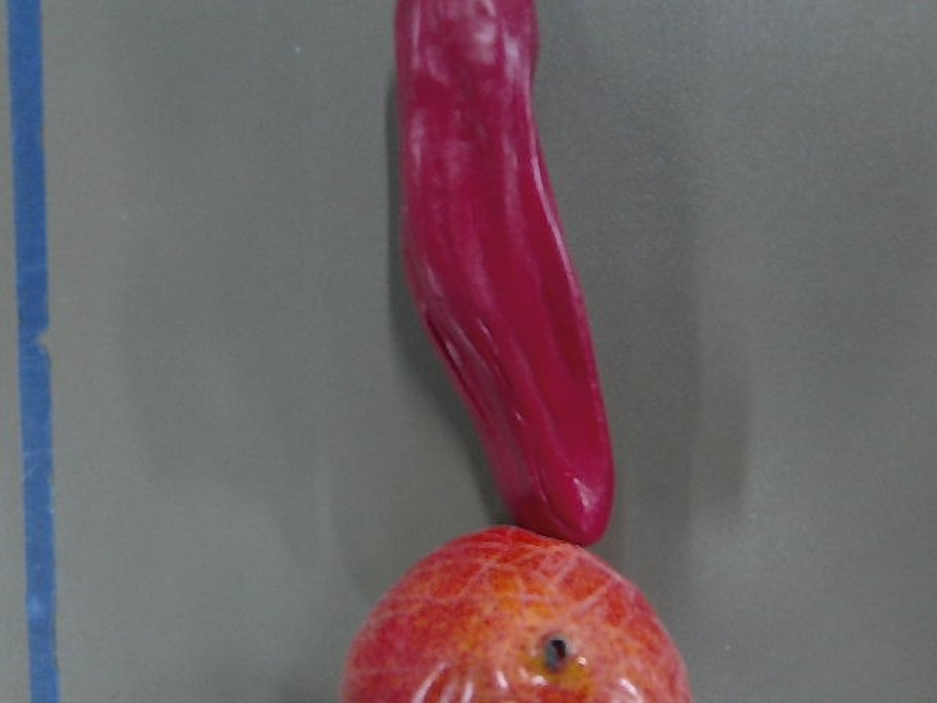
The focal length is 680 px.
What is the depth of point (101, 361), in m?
0.195
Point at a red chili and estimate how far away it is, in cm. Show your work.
Pixel: (489, 270)
Endpoints: (412, 286), (569, 258)
Apparent size = sqrt((569 - 412)^2 + (286 - 258)^2) = 159 px
True size: about 3.5 cm
Depth = focal length * true size / apparent size = 680 * 3.5 / 159 = 15.0 cm
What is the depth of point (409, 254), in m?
0.150
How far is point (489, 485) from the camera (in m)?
0.187
